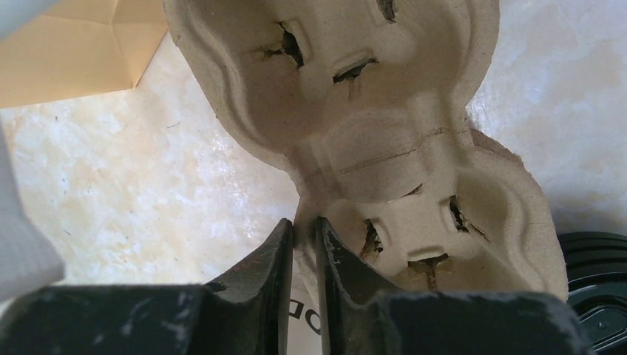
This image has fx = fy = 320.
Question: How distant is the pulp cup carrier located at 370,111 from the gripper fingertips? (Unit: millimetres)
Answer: 58 mm

